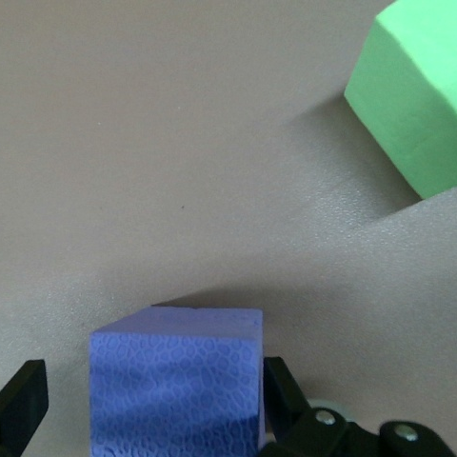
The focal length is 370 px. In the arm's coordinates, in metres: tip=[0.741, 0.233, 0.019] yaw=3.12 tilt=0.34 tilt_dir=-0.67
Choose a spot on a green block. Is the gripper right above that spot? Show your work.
Green block: at (426, 90)
Spot straight below the gripper: (156, 364)
Gap right in the image ≈ 0.101 m
Gap up in the image ≈ 0.097 m
Image right, in the arm's axes = (cos(yaw), sin(yaw)) = (cos(3.12), sin(3.12)) = (-1.000, 0.022)
Image up, in the arm's axes = (-sin(yaw), cos(yaw)) = (-0.022, -1.000)
Move = gap right × image right + gap up × image up = 0.101 × (-1.000, 0.022) + 0.097 × (-0.022, -1.000) = (-0.103, -0.095) m
New position = tip + move = (0.741, 0.233) + (-0.103, -0.095) = (0.638, 0.138) m
Length of the move = √((-0.103)² + (-0.095)²) = 0.140 m
Lined up (within 0.02 m)? 0.140 ≥ 0.02, so no
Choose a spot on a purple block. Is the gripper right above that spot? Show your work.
Purple block: at (176, 382)
Spot straight below the gripper: (156, 364)
Gap right in the image ≈ 0.022 m
Gap up in the image ≈ 0.007 m (as if seen from straight overhead; perspective puts the point's pixel below the landing spot)
Image right, in the arm's axes = (cos(yaw), sin(yaw)) = (cos(3.12), sin(3.12)) = (-1.000, 0.022)
Image up, in the arm's axes = (-sin(yaw), cos(yaw)) = (-0.022, -1.000)
Move = gap right × image right + gap up × image up = 0.022 × (-1.000, 0.022) + 0.007 × (-0.022, -1.000) = (-0.022, -0.007) m
New position = tip + move = (0.741, 0.233) + (-0.022, -0.007) = (0.719, 0.226) m
Length of the move = √((-0.022)² + (-0.007)²) = 0.023 m
Lined up (within 0.02 m)? 0.023 ≥ 0.02, so no
